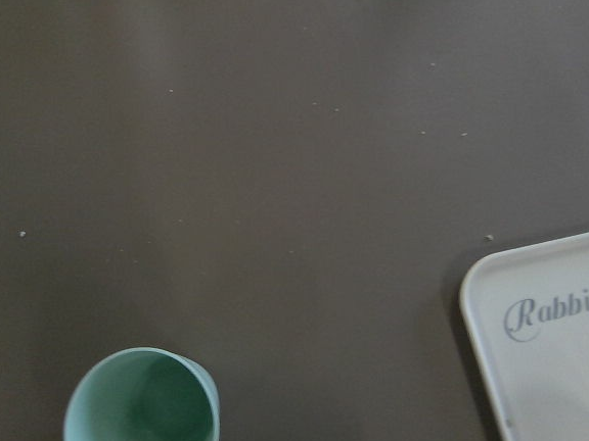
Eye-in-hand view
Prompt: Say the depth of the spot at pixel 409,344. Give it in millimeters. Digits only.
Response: 328

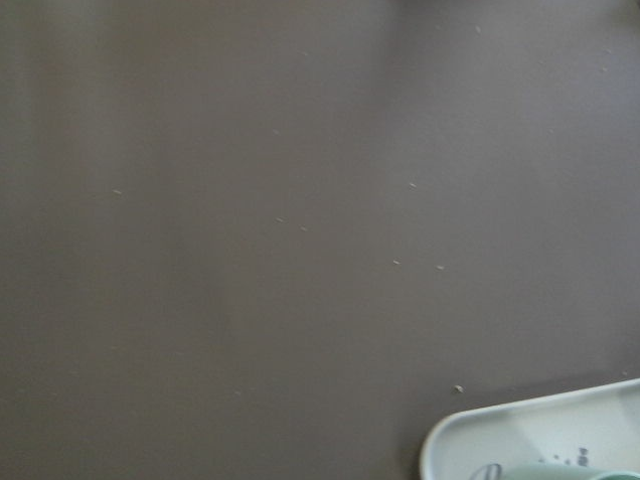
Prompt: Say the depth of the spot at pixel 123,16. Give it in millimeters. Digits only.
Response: 350

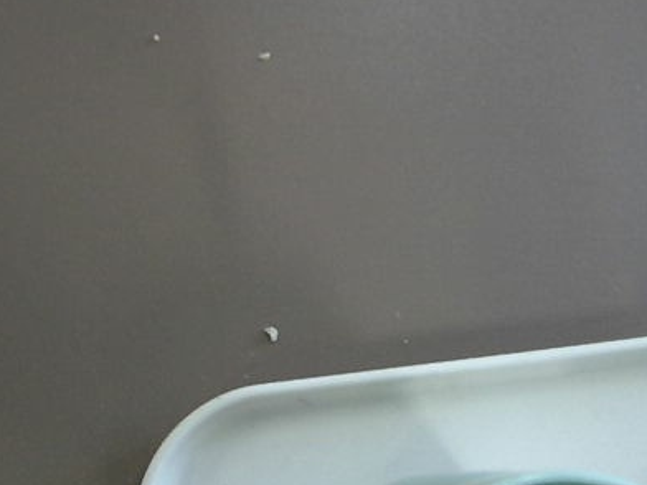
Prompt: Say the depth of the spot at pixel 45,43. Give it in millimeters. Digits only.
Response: 213

